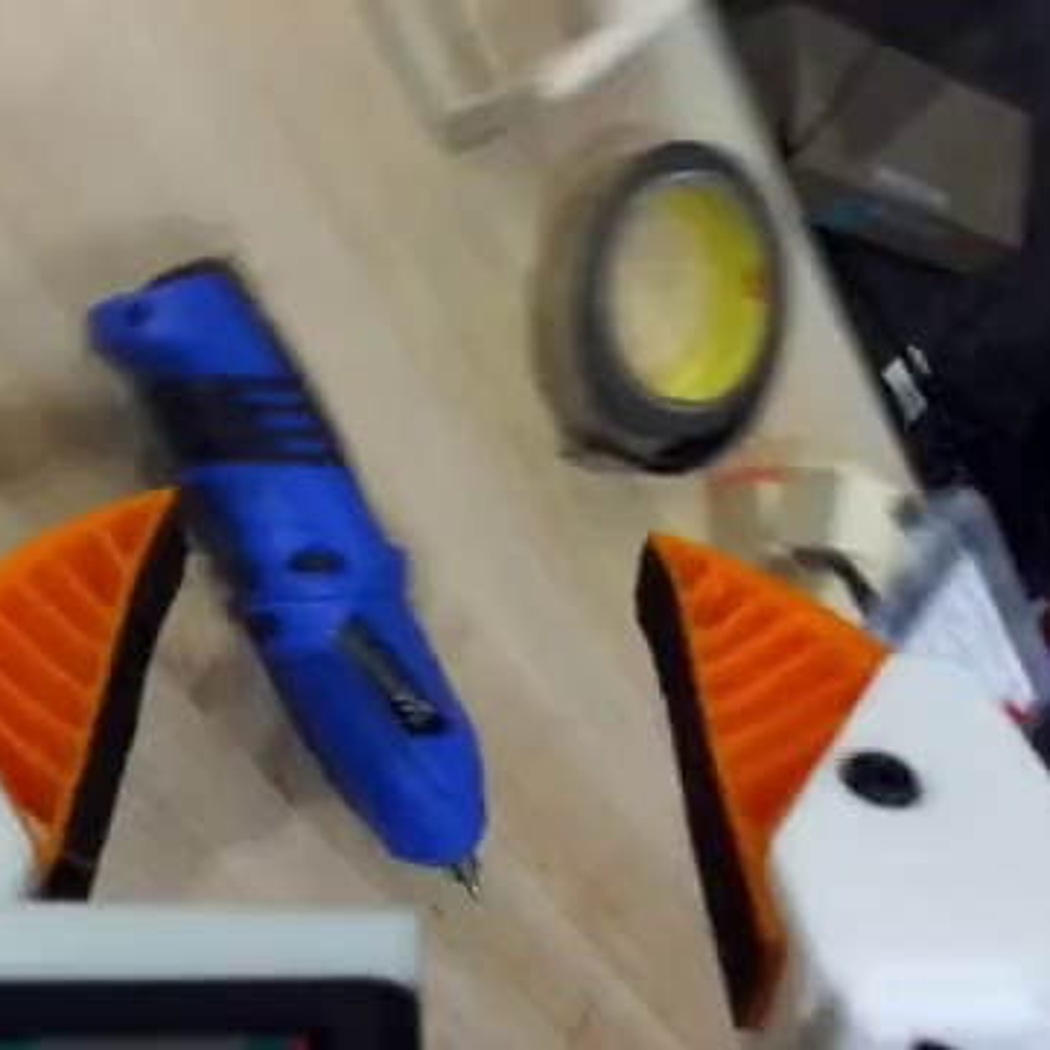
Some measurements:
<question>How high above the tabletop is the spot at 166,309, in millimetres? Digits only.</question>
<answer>33</answer>
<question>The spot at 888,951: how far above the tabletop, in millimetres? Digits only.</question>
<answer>259</answer>
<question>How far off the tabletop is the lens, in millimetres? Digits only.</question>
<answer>302</answer>
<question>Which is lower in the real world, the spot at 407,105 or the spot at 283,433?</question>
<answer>spot at 407,105</answer>
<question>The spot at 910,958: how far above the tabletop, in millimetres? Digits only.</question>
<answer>260</answer>
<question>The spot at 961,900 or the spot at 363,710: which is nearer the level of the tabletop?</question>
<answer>spot at 363,710</answer>
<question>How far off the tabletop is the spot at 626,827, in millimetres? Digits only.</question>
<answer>0</answer>
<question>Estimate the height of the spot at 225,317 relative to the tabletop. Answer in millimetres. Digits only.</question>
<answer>34</answer>
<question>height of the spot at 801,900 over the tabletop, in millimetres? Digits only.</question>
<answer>253</answer>
